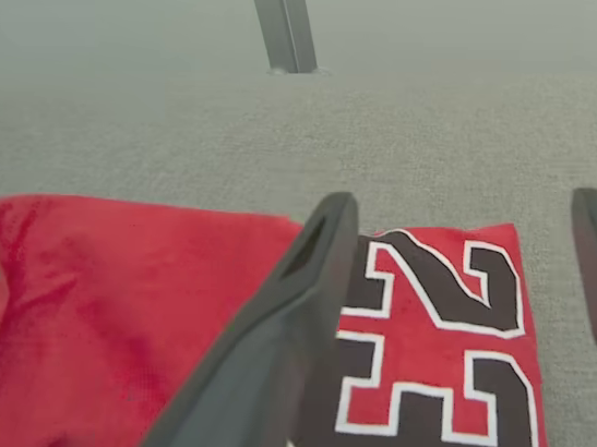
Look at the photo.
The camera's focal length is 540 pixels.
[request] What's the range from the camera to the surface at x=100, y=183? Write numbers in words.
[reply] thirty-eight centimetres
[request] What's the range from the camera to the surface at x=91, y=177? Write numbers in words.
[reply] thirty-eight centimetres
[request] What's the range from the camera to the surface at x=305, y=193? Write numbers in words.
[reply] thirty-three centimetres
